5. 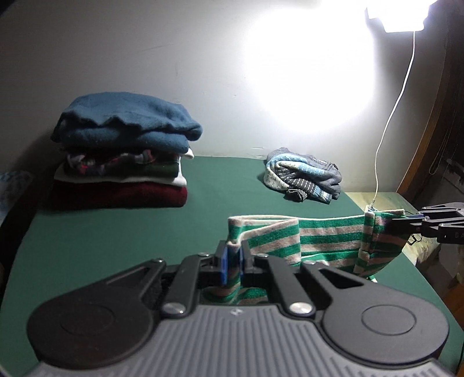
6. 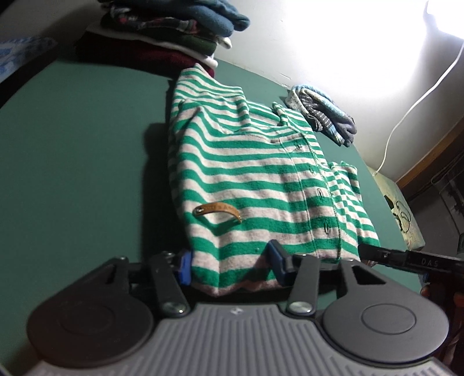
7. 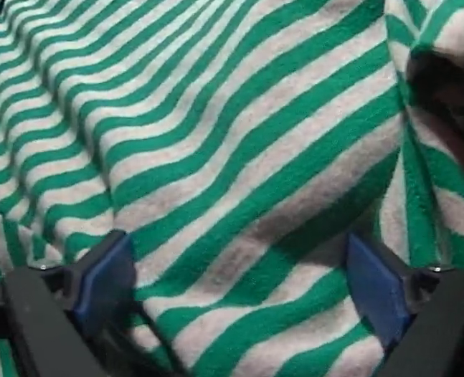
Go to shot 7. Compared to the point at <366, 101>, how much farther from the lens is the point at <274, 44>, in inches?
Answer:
1.1 in
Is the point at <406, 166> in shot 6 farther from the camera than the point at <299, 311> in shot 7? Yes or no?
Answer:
yes
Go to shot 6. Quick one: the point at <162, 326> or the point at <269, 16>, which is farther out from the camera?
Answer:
the point at <269, 16>
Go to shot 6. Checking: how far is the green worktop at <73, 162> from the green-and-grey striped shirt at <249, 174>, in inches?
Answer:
6.5 in
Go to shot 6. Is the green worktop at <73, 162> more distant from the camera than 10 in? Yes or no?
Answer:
no
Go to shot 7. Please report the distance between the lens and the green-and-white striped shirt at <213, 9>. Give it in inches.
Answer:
9.2 in
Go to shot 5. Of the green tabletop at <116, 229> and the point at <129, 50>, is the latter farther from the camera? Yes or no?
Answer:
yes
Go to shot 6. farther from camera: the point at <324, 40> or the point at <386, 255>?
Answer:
the point at <324, 40>
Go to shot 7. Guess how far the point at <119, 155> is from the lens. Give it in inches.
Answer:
8.0 in
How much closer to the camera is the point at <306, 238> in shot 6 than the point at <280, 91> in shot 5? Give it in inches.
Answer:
15.7 in
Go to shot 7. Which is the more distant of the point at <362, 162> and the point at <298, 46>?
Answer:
the point at <298, 46>
